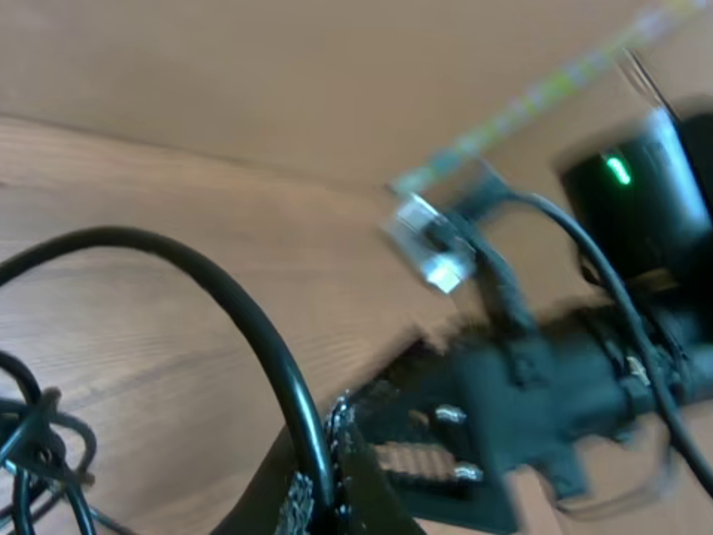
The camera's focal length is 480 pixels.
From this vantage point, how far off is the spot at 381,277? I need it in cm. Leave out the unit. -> 78.1
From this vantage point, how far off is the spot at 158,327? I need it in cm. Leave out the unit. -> 44.4
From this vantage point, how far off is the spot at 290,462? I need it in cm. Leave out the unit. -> 7.1
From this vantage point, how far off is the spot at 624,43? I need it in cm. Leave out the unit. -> 76.8
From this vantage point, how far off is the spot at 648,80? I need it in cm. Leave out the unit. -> 75.4
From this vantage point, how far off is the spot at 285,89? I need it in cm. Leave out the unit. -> 55.4
